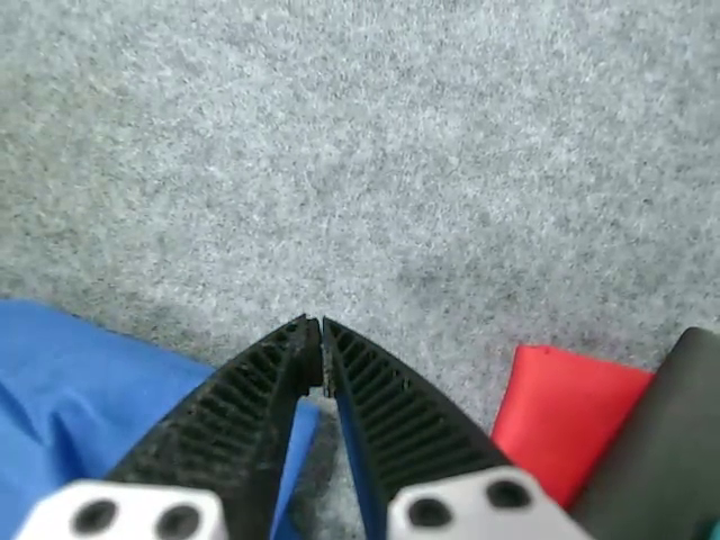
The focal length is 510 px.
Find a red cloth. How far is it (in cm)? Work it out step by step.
Location: (568, 402)
Edge pixels: (511, 378), (609, 442)
Span in the image = sqrt((609 - 511)^2 + (442 - 378)^2) = 117 px
Physical span: about 3.3 cm
Depth = focal length * physical span / span in the image = 510 * 3.3 / 117 = 14.4 cm
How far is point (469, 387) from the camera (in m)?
0.16
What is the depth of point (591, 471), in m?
0.15
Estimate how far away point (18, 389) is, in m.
0.14
